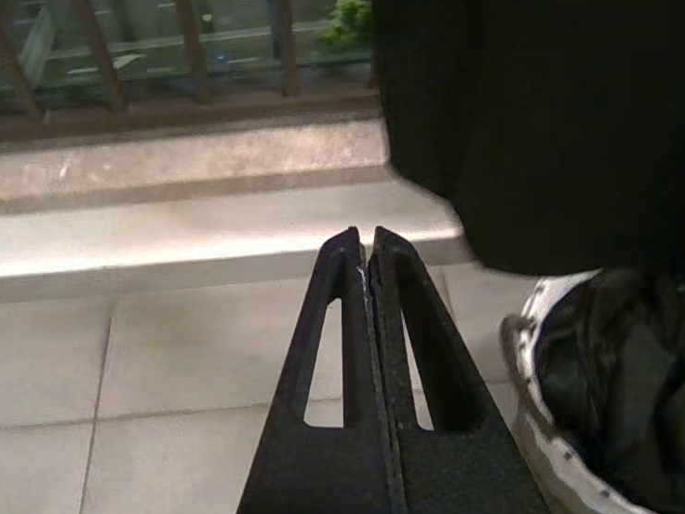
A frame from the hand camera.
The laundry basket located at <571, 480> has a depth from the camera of 23.6 inches.
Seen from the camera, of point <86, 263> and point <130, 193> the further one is point <86, 263>.
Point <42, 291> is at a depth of 40.8 inches.
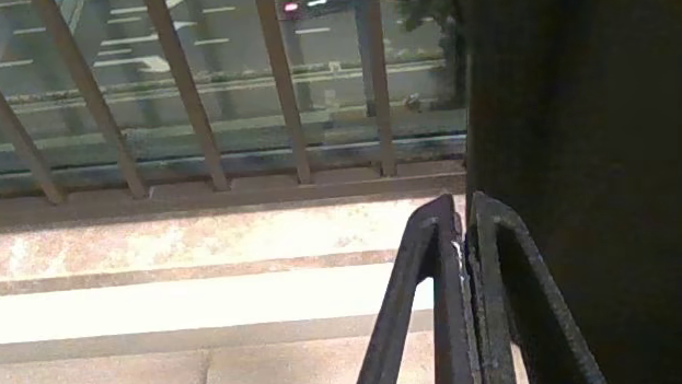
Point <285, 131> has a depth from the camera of 41.6 inches.
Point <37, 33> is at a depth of 36.6 inches.
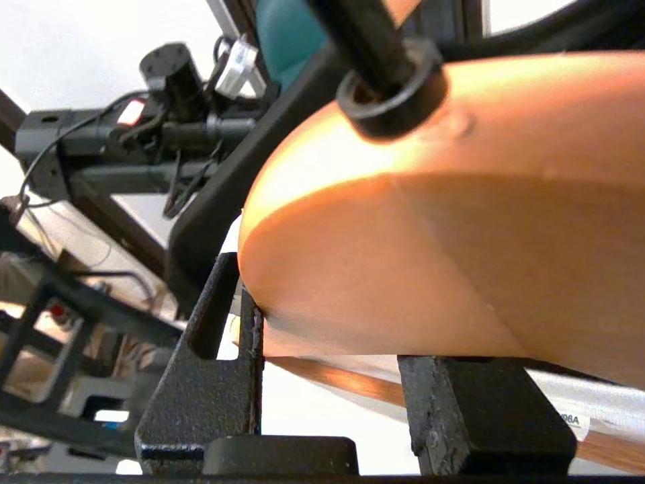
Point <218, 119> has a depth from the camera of 17.3 inches.
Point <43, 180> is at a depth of 19.2 inches.
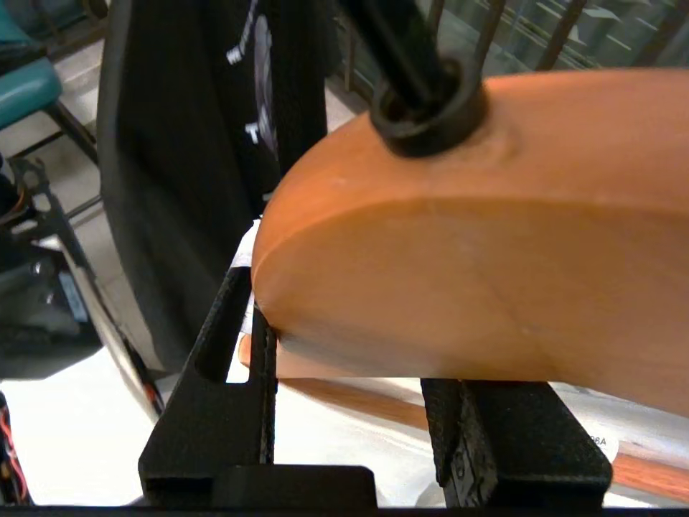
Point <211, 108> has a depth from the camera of 15.3 inches.
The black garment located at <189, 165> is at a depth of 14.7 inches.
